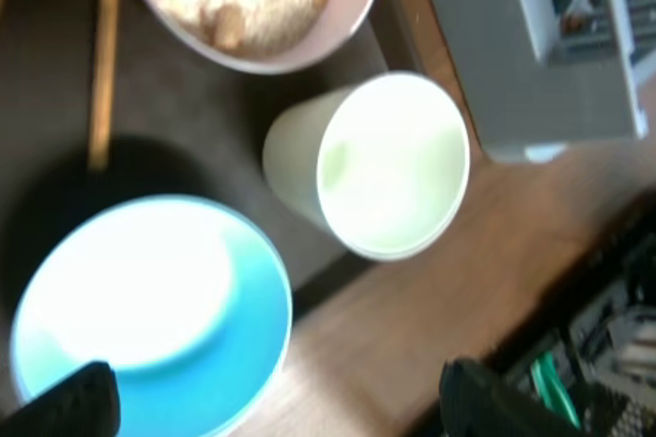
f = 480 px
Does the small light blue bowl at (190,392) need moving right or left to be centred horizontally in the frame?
right
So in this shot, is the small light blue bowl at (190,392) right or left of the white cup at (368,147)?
left
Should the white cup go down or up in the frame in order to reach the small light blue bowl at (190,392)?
down
